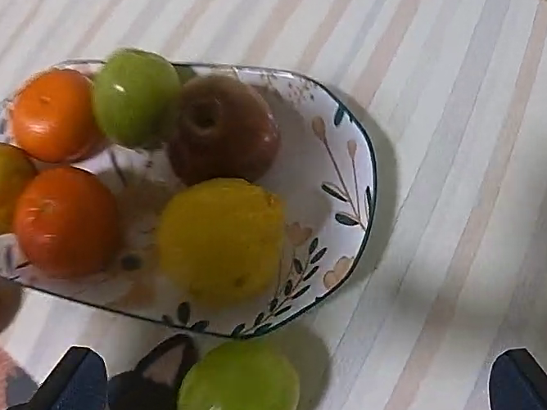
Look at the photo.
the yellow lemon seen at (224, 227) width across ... 0.059 m
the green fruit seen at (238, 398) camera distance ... 0.214 m
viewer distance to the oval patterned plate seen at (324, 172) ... 0.286 m
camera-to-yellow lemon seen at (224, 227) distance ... 0.224 m
